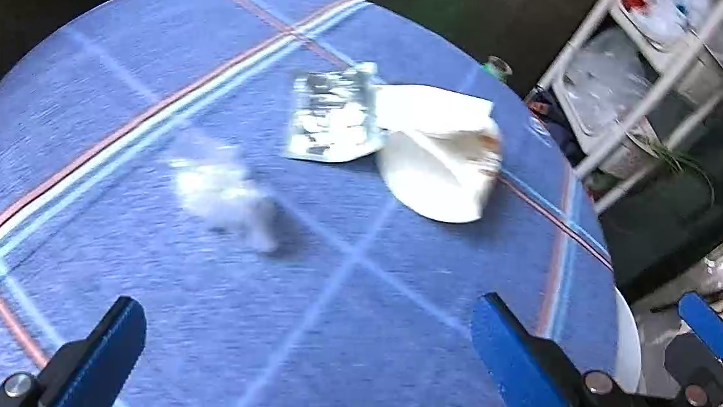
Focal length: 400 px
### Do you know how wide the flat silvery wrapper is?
approximately 6.2 cm

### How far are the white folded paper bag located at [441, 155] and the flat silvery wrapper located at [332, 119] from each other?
approximately 8.5 cm

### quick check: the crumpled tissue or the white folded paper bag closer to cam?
the crumpled tissue

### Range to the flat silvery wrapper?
approximately 29.3 cm

